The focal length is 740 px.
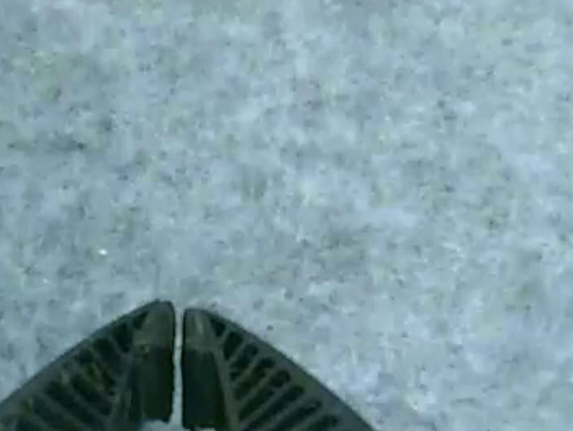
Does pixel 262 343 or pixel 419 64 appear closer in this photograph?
pixel 262 343

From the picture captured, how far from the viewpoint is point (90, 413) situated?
0.324ft

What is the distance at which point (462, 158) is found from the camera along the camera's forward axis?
0.143m

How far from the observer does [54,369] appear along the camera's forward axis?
0.342 ft

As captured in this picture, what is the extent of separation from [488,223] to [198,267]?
2.18 inches

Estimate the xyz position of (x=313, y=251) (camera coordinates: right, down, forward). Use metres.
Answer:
(0.005, 0.007, 0.141)

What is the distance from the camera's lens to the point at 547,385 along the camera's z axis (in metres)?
0.139

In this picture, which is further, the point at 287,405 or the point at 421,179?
the point at 421,179

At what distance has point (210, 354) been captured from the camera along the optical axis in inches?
4.47

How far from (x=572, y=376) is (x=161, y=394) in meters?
0.075

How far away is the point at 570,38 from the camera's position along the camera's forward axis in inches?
5.75

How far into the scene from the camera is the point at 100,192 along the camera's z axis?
14.4cm

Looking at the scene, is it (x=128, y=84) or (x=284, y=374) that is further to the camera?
(x=128, y=84)

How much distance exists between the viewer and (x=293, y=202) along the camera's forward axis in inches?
5.61

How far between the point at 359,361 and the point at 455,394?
0.059ft

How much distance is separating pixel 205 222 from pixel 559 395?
71 mm

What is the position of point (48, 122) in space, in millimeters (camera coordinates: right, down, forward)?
(-48, -19, 146)

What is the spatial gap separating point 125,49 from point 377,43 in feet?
0.167

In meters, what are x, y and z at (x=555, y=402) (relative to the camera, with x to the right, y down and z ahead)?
(0.048, 0.033, 0.138)

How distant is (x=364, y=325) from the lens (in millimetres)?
140

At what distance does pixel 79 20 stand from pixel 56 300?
0.057 m
